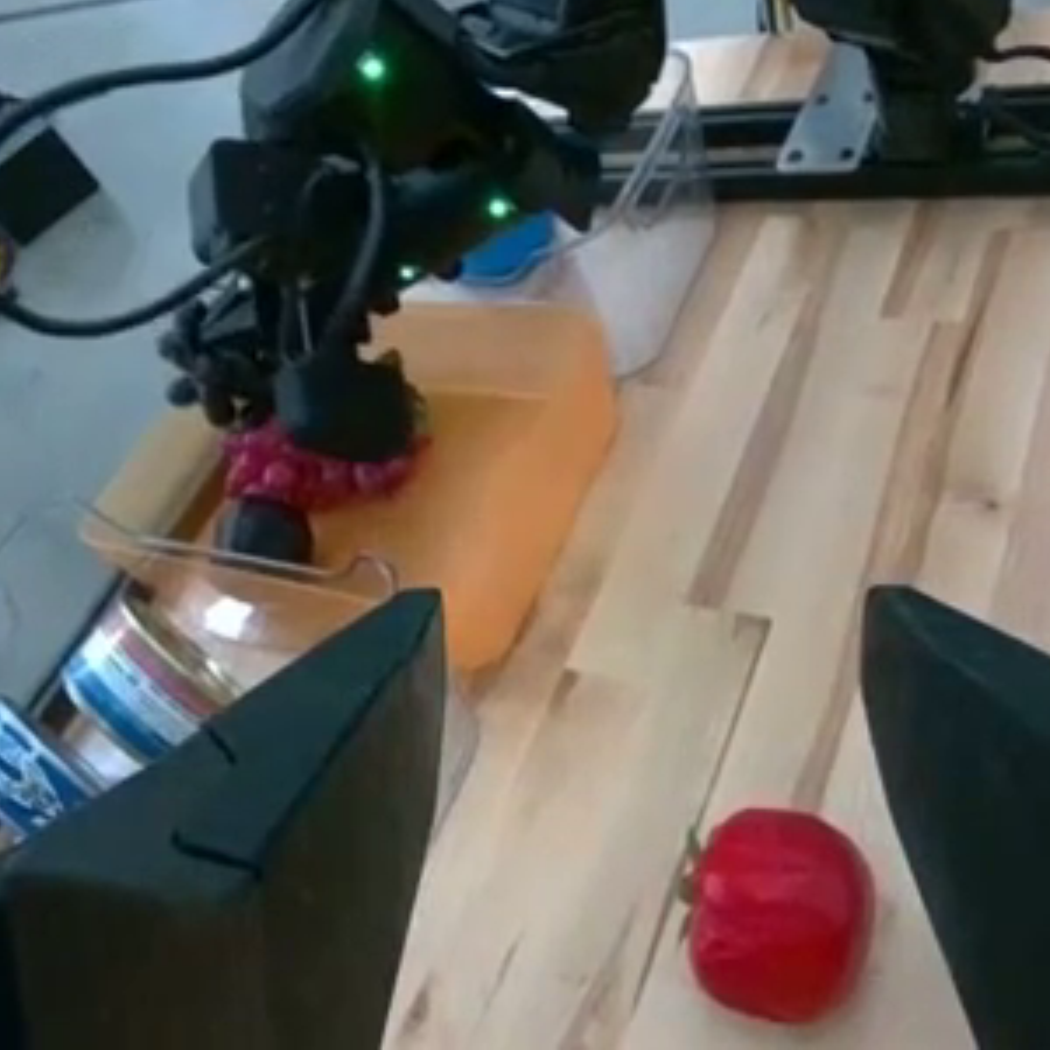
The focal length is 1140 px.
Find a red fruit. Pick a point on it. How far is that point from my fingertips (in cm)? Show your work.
Where the fingertips would meet: at (661, 628), depth ≈ 11.0 cm
Red fruit: at (775, 880), depth ≈ 36.9 cm
Forward = object depth − fingertip depth = 36.9 − 11.0 = 25.9 cm
Right of the fingertips ≈ 6.2 cm
Down from the fingertips ≈ 12.8 cm
Distance = √(forward² + right² + down²) = √(25.9² + 6.2² + 12.8²) = 29.5 cm
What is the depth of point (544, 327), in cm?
60.7
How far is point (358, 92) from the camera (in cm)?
44.4
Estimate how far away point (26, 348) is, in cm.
270.6
